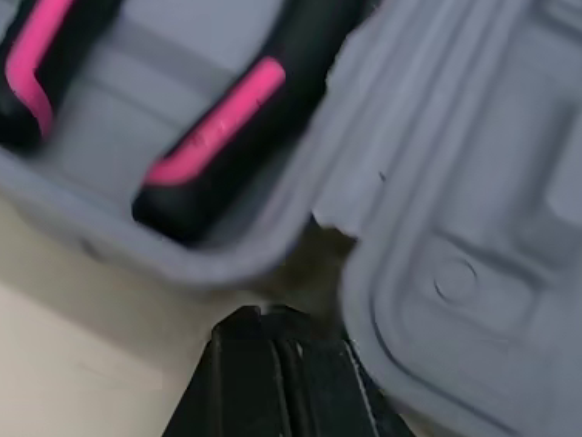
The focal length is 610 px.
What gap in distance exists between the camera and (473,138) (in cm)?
10.8

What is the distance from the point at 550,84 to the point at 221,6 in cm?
6.1

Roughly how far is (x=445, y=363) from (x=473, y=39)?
0.055m

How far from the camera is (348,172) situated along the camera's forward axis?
3.74 inches

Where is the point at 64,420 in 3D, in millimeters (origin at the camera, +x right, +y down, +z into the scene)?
(-36, 32, 91)

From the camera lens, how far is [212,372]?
77 millimetres

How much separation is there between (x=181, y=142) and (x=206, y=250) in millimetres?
17

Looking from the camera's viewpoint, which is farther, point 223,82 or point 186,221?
point 223,82

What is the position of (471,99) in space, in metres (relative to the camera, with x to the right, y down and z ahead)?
(0.029, -0.019, 0.103)

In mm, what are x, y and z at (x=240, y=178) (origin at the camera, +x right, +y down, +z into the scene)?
(-8, -6, 95)

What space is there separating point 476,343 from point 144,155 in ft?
0.201

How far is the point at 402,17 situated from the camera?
108 mm

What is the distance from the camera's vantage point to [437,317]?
96mm

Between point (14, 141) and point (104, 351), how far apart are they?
0.037 m

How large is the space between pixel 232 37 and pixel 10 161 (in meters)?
0.046

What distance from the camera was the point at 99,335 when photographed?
96 mm

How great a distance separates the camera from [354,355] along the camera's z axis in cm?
8.3

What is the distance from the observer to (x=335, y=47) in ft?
0.343

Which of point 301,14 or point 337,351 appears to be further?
point 301,14

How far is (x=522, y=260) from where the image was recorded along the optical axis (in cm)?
10.5

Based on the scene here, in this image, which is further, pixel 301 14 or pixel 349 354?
pixel 301 14
